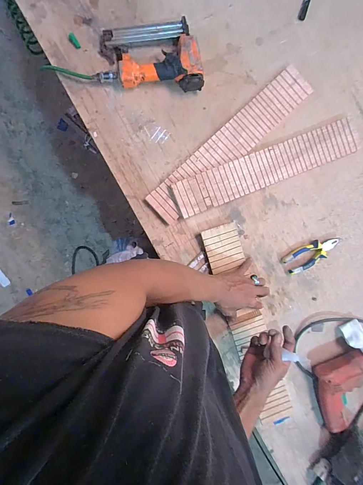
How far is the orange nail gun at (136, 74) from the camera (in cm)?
63.5
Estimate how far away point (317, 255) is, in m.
0.687
